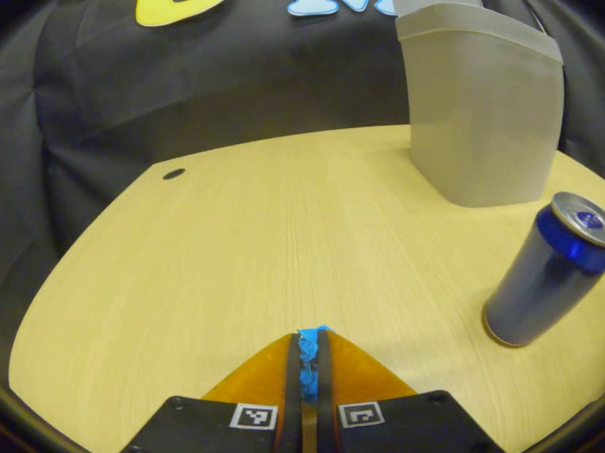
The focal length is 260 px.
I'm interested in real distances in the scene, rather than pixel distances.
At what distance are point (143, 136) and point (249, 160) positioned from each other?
41.2 centimetres

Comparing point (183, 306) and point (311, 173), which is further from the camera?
point (311, 173)

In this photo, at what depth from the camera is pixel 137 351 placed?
6.84 inches

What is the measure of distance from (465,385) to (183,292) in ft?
0.886

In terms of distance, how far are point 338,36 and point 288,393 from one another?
762mm

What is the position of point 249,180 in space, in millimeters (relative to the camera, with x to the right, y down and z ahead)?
(-97, -95, 449)

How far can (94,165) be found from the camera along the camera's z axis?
0.665 m

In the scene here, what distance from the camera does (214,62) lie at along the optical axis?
1.701ft

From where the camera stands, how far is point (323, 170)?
0.439m

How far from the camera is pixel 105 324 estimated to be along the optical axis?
0.656 feet

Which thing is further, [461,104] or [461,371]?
[461,104]

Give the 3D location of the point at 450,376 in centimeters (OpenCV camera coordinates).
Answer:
(10.4, 12.0, 12.8)

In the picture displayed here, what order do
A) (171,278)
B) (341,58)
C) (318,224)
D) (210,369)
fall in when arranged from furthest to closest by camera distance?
(341,58), (318,224), (171,278), (210,369)

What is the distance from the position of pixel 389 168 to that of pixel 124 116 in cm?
77.3

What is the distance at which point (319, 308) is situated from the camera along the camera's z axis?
8.02 inches

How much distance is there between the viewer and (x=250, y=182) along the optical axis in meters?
0.438

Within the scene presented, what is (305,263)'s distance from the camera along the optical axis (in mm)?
253

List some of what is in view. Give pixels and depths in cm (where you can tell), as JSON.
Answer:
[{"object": "grey garbage bin", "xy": [484, 119], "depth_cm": 21.4}, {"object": "blue crumpled paper", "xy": [309, 355], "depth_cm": 11.0}, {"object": "blue pop can", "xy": [549, 270]}, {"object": "wooden desktop", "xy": [241, 251], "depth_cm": 28.1}]
